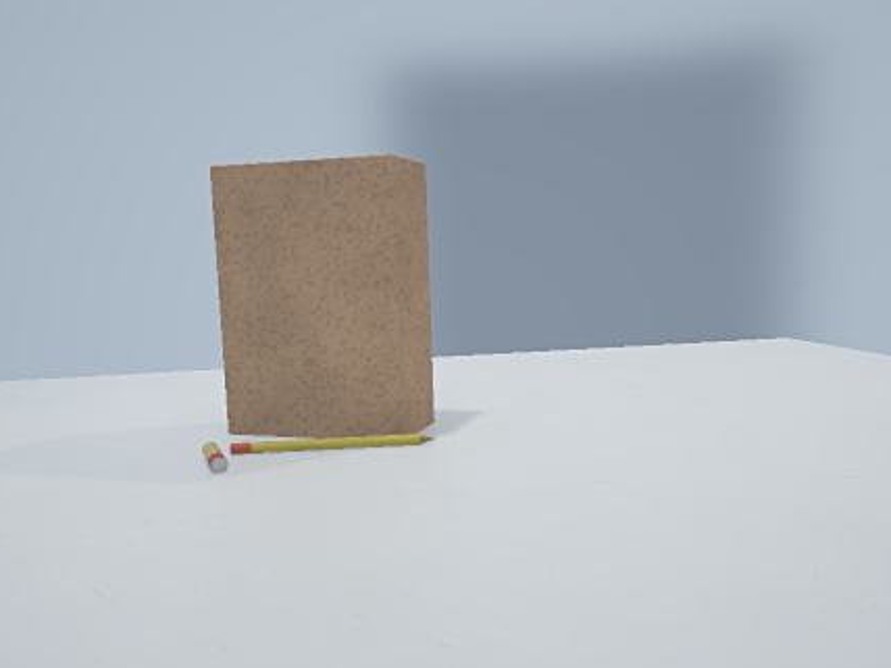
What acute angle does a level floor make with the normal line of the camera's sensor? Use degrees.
6
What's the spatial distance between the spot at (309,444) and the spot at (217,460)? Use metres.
0.066
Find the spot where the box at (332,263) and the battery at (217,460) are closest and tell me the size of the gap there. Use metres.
0.057
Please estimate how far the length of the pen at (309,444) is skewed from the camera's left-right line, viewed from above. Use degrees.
4
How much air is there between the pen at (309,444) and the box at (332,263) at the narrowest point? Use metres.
0.004
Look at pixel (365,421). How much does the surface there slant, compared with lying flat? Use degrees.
90
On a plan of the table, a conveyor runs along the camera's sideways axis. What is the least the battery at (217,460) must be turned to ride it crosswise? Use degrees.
22
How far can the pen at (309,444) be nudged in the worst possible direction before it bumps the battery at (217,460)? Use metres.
0.007
